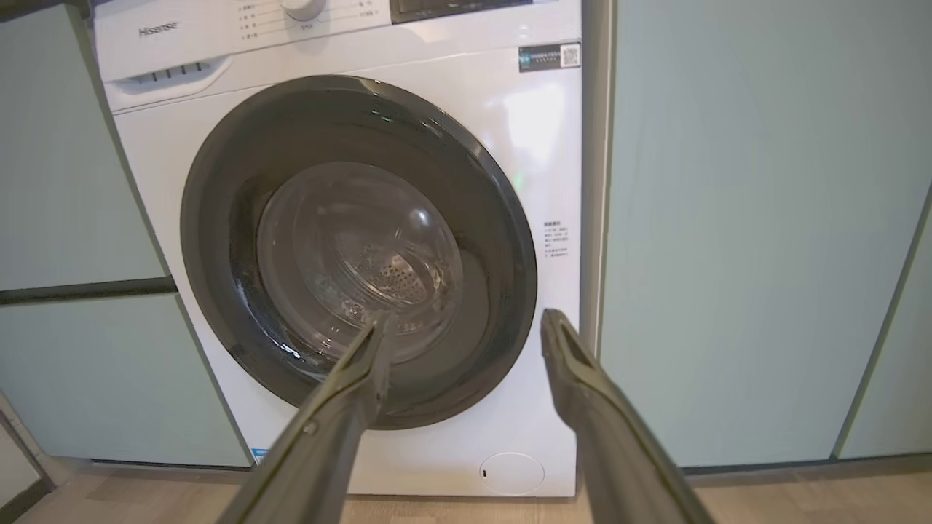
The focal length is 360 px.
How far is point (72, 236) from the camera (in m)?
0.530
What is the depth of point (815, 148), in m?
0.429
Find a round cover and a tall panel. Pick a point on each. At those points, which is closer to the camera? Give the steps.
Round cover: pixel (511, 473), depth ≈ 61.8 cm
Tall panel: pixel (729, 217), depth ≈ 46.3 cm
Depths: 46.3 < 61.8
Closer to the camera: tall panel
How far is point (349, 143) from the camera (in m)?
0.435
